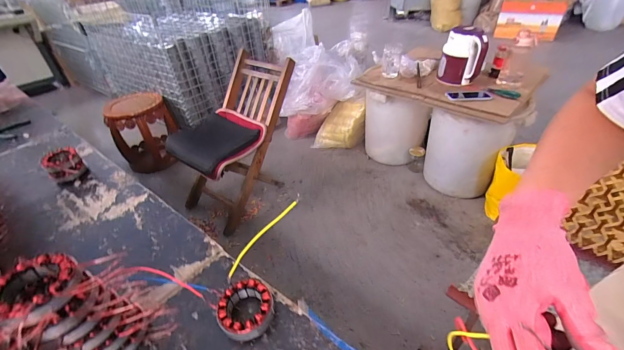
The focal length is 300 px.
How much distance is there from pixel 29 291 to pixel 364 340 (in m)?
0.877

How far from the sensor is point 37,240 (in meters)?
0.664

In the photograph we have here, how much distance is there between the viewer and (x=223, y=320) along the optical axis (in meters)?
0.450

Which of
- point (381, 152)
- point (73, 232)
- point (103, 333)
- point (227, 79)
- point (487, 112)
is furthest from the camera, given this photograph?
point (227, 79)

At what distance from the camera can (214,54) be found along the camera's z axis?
5.579 feet

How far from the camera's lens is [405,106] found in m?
1.375

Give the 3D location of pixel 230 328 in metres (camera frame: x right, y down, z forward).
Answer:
(-0.121, 0.229, 0.442)

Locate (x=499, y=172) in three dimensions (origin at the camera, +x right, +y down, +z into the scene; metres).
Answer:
(0.795, -0.012, 1.255)

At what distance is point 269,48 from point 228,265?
171.0cm

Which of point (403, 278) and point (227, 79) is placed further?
point (227, 79)

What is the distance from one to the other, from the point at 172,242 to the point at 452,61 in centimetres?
128.7

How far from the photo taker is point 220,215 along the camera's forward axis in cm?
143.0

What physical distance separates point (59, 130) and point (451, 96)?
1.494 metres

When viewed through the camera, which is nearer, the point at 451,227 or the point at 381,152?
the point at 451,227

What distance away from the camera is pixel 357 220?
1375 mm

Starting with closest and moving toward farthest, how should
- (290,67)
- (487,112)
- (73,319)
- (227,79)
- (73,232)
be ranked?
(73,319) < (73,232) < (487,112) < (290,67) < (227,79)

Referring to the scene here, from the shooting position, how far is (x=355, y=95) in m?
1.619

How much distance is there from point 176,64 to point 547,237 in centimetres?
170.8

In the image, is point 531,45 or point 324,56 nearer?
point 531,45

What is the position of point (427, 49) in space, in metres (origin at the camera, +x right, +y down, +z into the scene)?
(0.620, -0.674, 1.592)

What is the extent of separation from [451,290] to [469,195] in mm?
878

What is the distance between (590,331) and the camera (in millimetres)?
210

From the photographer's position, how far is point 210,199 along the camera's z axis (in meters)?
1.484
